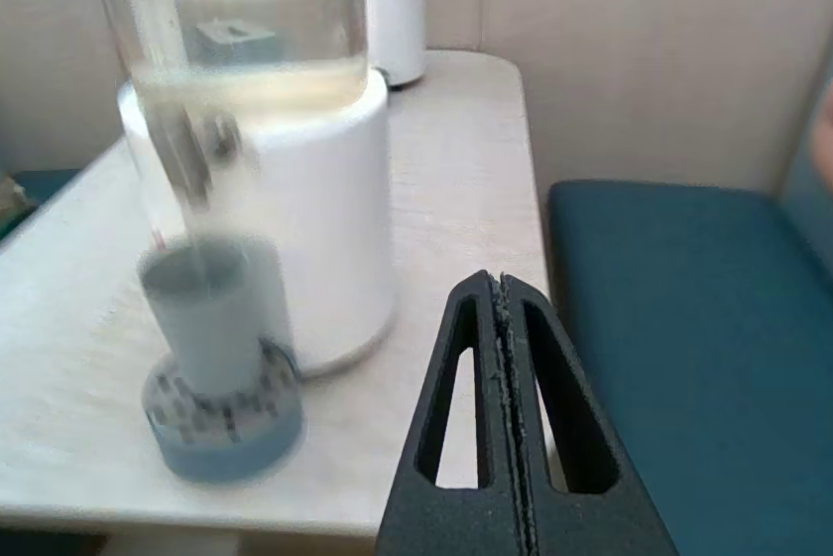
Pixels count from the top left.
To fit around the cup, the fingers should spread 6.8 centimeters.
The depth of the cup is 47.0 centimeters.
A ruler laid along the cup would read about 12.2 centimeters.
